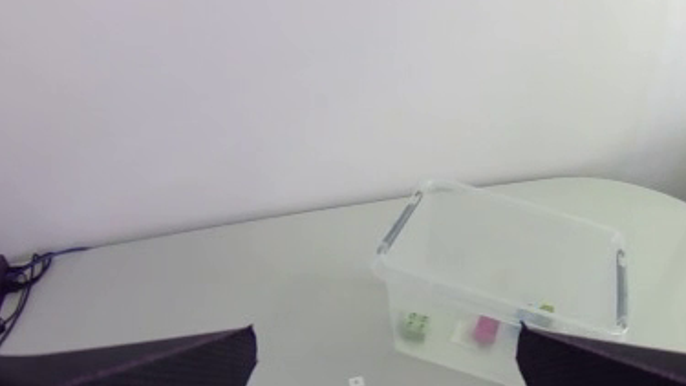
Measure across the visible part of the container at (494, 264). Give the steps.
True size ≈ 23.3 cm
Edge pixels: (476, 374), (529, 203)
Size in pixels = sqrt((529 - 476)^2 + (374 - 203)^2) = 179 px
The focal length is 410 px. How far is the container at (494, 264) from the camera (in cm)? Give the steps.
Distance from the camera = focal length * true size / size in pixels = 410 * 23.3 / 179 = 53.4 cm
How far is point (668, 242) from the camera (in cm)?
74.9
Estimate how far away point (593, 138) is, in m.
0.907
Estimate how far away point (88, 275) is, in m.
0.623
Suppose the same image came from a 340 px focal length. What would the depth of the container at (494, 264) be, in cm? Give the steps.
Distance from the camera = focal length * true size / size in pixels = 340 * 23.3 / 179 = 44.3 cm
